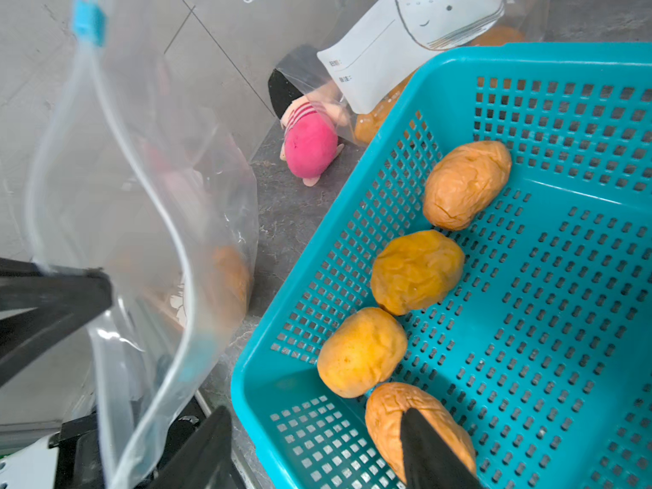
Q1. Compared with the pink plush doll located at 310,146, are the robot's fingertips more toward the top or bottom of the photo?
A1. Bottom.

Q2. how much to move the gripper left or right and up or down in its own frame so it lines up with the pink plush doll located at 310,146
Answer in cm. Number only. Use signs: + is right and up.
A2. -1.6, 4.0

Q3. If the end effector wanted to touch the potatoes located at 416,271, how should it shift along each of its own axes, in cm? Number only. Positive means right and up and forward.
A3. 8.3, -3.4, 15.6

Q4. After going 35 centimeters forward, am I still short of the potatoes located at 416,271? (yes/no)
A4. No.

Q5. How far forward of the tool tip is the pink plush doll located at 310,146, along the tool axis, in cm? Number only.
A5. 33.9

